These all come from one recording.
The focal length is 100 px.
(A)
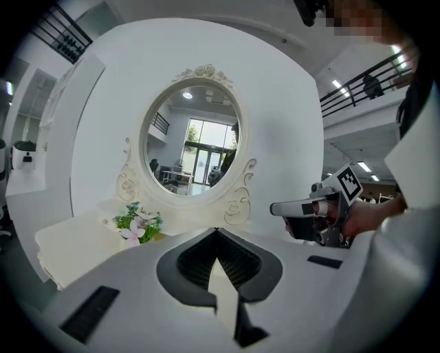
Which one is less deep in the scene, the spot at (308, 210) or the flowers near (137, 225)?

the spot at (308, 210)

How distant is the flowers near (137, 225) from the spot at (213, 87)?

0.655 m

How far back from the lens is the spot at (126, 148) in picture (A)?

0.390 m

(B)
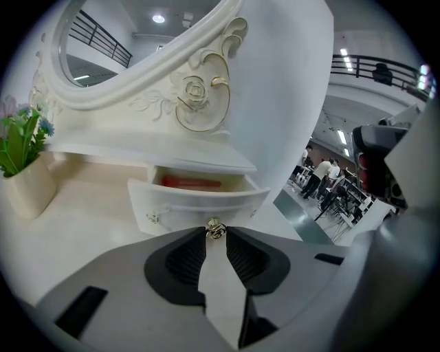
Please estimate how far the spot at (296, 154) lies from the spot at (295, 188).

3.410 m

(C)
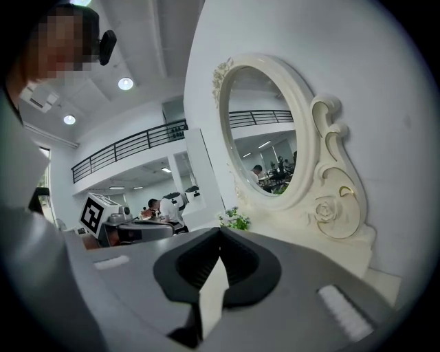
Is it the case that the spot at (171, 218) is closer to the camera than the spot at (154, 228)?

no

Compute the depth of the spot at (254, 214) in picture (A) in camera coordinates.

0.496 m

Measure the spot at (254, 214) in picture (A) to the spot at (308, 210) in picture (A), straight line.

0.375 m

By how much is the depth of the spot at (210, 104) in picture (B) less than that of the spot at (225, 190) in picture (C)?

0.932 m

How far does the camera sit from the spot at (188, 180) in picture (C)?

4.288 m

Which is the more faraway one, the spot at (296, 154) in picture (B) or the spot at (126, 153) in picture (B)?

the spot at (296, 154) in picture (B)

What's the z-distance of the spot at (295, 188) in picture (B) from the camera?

3.028 m

